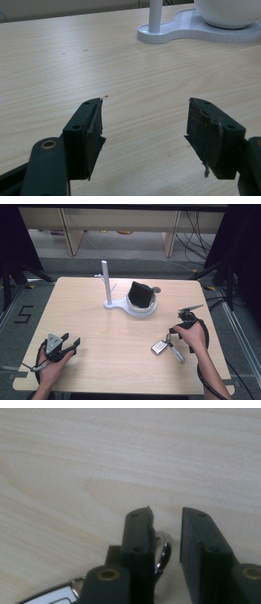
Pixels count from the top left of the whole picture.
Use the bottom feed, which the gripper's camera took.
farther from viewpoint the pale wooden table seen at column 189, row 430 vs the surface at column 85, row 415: the surface at column 85, row 415
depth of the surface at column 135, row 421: 15 cm
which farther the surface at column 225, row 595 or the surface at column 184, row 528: the surface at column 184, row 528
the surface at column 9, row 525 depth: 17 cm
